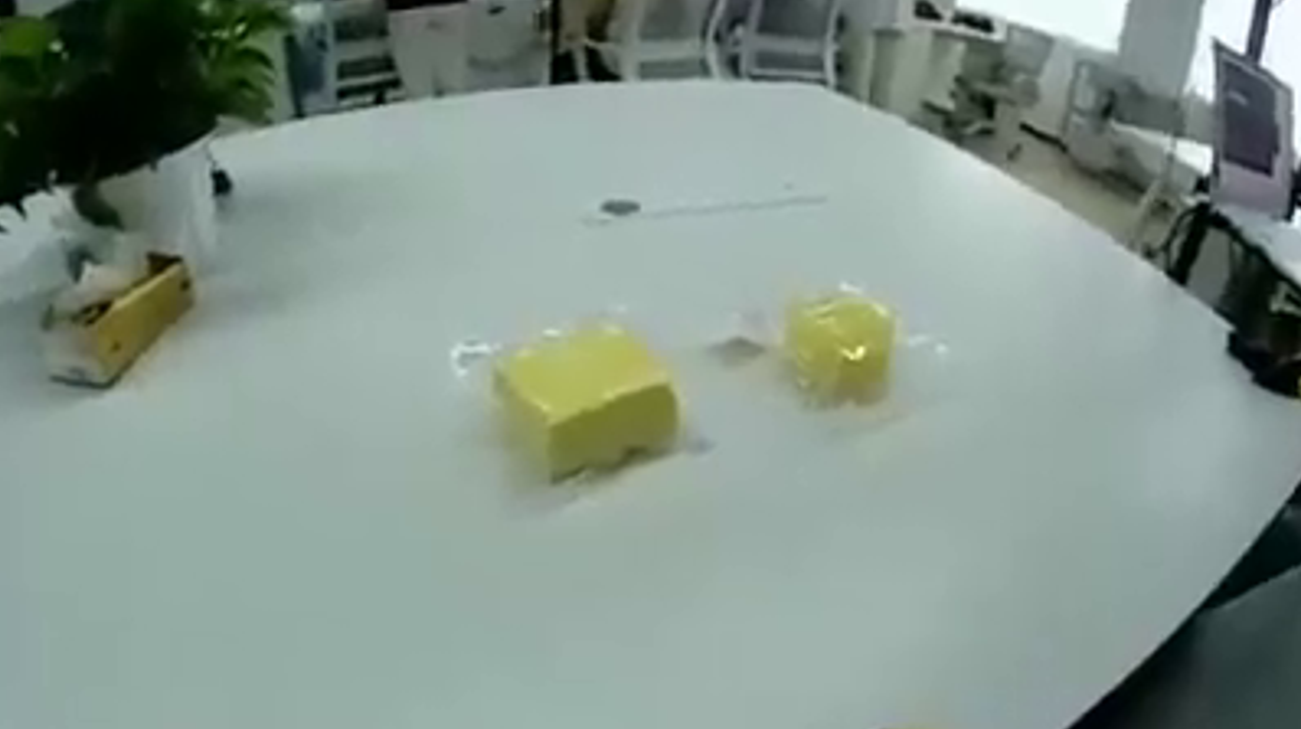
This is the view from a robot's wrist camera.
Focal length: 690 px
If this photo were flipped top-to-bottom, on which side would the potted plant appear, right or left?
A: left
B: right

A

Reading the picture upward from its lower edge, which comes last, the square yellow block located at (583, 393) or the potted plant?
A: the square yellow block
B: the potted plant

B

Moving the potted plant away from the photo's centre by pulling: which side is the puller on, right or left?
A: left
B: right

A

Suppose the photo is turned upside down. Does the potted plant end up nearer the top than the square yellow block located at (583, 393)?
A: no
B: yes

A

